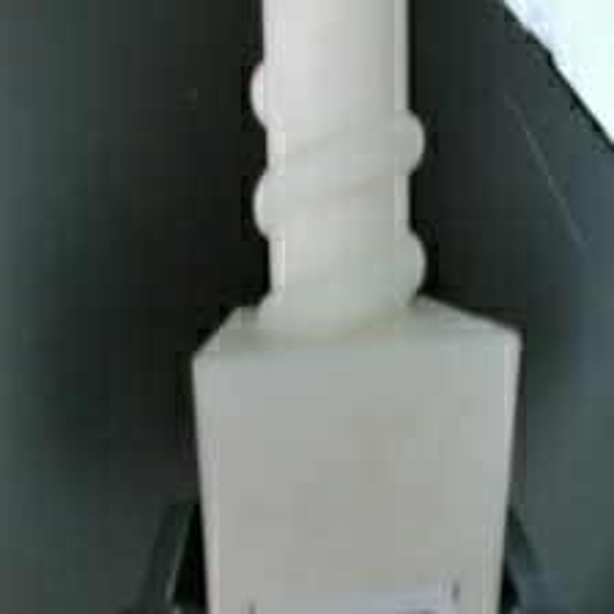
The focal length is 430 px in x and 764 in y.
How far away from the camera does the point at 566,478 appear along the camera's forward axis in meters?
0.118

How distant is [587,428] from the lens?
11.6 cm

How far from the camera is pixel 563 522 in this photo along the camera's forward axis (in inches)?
4.74

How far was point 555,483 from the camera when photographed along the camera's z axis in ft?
0.389
